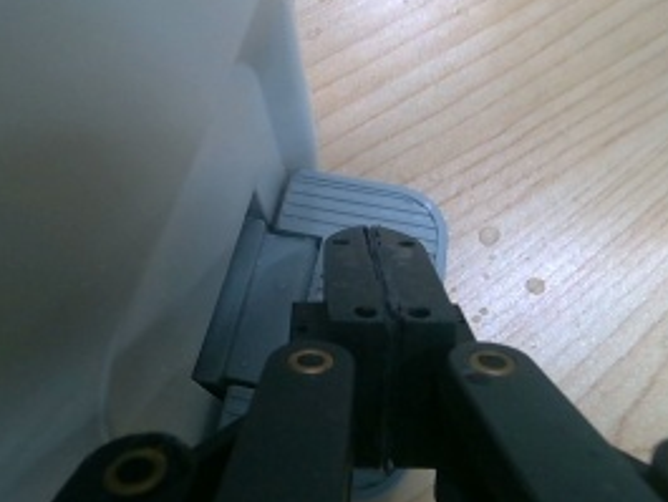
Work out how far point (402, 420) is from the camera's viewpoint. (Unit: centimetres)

Around 7.9 centimetres.

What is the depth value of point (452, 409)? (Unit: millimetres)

Its depth is about 69 millimetres.

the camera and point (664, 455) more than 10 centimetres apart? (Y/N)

N

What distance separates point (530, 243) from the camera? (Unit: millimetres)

It's 133 millimetres away.

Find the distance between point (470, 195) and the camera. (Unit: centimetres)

Close to 14.0 centimetres.

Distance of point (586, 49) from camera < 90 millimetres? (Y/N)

N

